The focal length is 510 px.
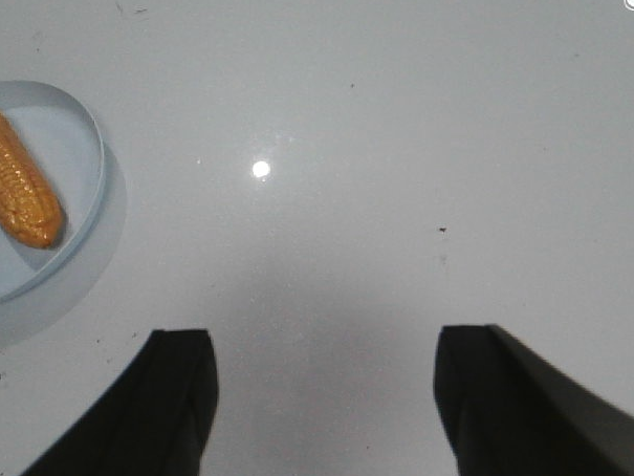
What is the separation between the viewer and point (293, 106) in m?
0.385

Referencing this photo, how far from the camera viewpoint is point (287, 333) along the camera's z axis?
0.320 m

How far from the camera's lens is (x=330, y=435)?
29.5 centimetres

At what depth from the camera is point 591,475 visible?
0.234 ft

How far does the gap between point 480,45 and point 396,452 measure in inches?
11.54

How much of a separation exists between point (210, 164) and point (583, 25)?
29.7 cm

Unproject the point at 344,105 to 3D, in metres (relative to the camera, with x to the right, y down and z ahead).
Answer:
(0.020, -0.098, 0.381)

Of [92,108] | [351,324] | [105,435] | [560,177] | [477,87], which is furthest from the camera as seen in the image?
[92,108]

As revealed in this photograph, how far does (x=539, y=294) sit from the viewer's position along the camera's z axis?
0.315 metres

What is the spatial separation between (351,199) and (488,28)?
7.02 inches

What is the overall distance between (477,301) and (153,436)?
0.266 metres

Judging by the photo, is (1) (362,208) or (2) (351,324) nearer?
(2) (351,324)

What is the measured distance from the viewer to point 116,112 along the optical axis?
39.8cm

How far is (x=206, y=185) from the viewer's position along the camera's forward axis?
0.366 m

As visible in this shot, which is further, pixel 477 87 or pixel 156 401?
pixel 477 87

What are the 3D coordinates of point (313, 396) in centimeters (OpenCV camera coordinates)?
(-0.2, 9.3, 30.4)

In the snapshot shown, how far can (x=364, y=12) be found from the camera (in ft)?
1.361

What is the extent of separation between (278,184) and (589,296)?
20.8cm

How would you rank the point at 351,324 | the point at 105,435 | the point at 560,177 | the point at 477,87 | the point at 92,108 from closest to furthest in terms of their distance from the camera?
the point at 105,435
the point at 351,324
the point at 560,177
the point at 477,87
the point at 92,108

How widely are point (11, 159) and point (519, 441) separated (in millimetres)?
373

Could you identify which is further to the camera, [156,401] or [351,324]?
[351,324]

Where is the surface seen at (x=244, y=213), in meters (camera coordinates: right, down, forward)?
(-0.050, -0.017, 0.354)

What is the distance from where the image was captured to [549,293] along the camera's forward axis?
31.4cm
